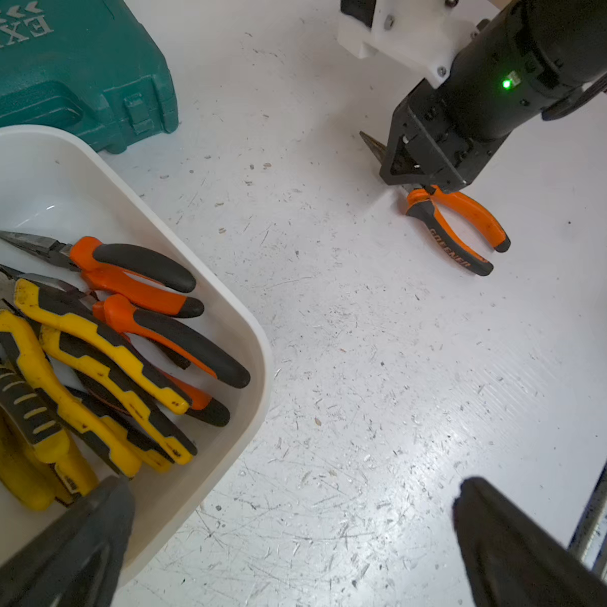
Which way in the onboard image, up or down, gets the tool pointing at the white storage box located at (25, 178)?
=> up
Relative to my fingertips, how far to the side is the white storage box?
=> left by 19.0 cm
